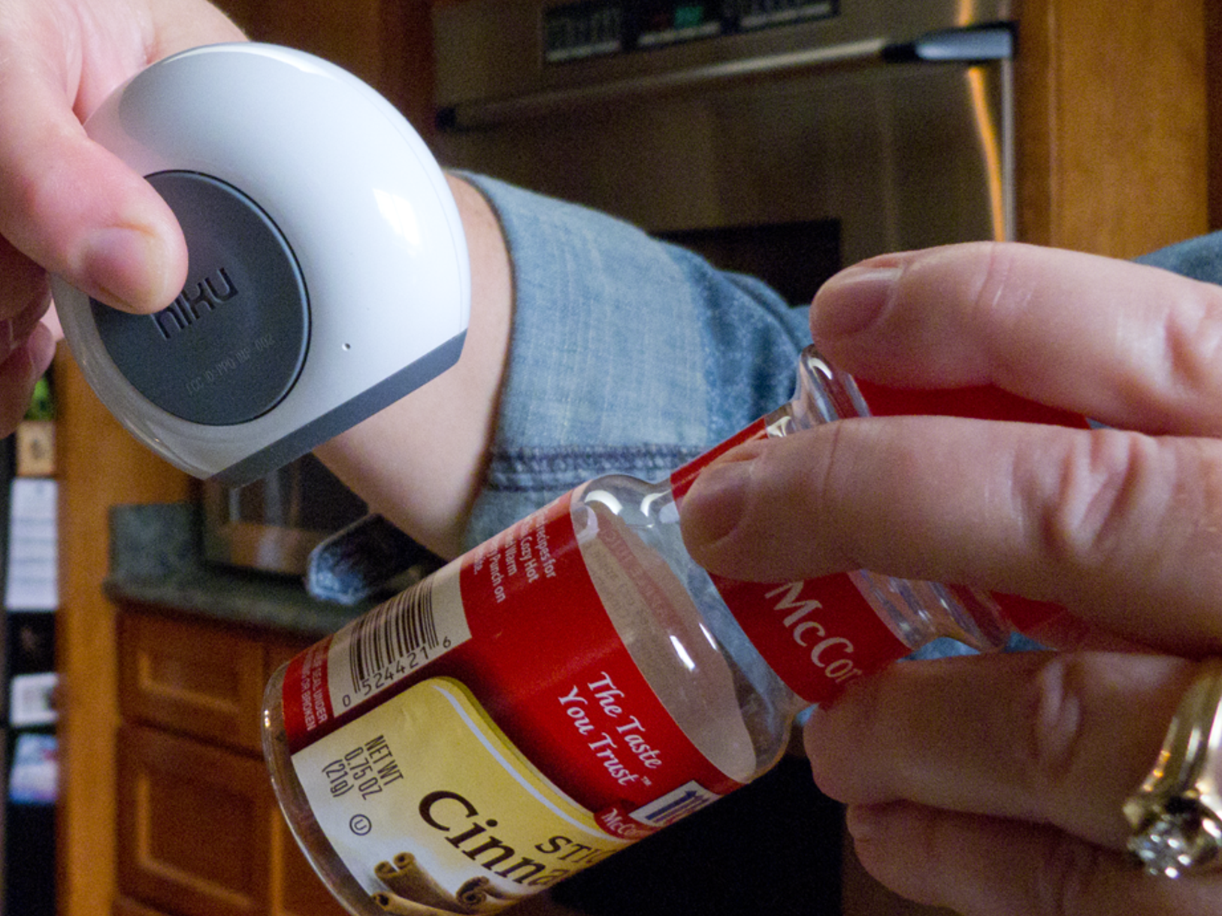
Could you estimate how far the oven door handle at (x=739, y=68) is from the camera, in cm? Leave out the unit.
181

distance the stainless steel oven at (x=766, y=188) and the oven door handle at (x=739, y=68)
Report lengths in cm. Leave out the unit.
14

